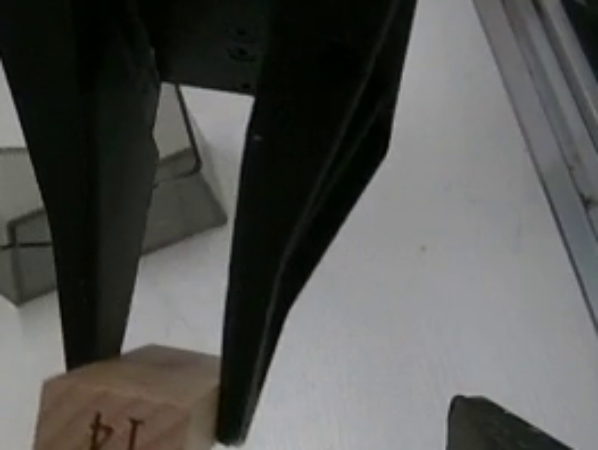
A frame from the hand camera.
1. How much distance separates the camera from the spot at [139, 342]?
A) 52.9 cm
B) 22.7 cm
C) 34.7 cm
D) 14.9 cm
A)
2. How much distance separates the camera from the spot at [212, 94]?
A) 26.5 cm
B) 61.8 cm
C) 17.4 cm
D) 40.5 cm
B)
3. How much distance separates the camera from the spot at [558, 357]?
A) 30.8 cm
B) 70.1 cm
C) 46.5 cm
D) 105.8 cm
C)
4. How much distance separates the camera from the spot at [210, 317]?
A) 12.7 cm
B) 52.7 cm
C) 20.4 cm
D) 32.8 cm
B)
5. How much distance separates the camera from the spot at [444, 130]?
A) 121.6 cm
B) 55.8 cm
B)
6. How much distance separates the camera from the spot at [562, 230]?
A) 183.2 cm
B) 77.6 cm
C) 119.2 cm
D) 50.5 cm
D)
